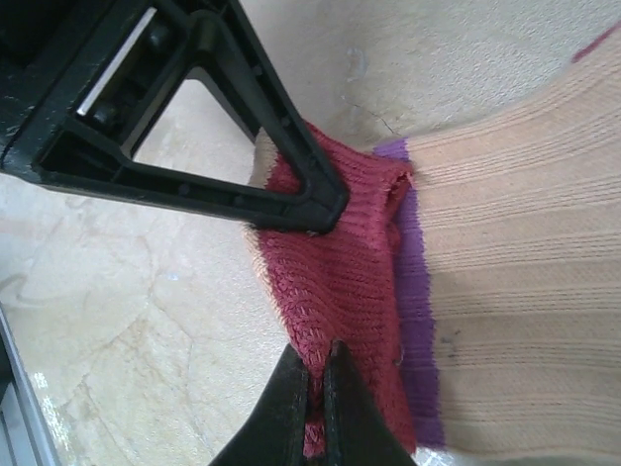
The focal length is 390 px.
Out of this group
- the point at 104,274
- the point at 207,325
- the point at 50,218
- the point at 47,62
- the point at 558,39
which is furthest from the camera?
the point at 50,218

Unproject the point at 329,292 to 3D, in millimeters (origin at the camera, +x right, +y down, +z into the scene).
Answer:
(5, 15, 97)

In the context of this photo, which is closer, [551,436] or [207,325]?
[551,436]

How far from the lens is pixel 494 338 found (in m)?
0.101

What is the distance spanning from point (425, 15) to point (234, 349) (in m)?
0.144

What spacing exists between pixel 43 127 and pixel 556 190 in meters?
0.117

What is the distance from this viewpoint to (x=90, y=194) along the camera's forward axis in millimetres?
86

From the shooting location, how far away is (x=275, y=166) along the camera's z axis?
0.372ft

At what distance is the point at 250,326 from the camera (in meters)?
0.156

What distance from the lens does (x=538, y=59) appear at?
107mm

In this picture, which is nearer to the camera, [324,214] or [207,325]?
[324,214]

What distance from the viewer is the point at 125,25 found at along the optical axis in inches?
3.09

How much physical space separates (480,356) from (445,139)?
0.203 ft

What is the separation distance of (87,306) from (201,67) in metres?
0.204

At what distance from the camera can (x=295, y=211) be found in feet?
0.362

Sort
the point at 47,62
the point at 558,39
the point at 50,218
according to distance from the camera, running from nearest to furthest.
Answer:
1. the point at 47,62
2. the point at 558,39
3. the point at 50,218

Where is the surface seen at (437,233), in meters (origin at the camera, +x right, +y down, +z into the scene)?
(0.036, 0.000, 0.112)

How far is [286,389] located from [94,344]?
0.211 m

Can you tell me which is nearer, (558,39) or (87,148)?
(87,148)

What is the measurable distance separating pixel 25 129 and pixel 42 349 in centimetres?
27.1

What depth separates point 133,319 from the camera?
0.695 feet

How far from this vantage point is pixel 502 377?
99 millimetres

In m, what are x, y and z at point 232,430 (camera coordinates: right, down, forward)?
(-0.031, 0.078, 0.153)
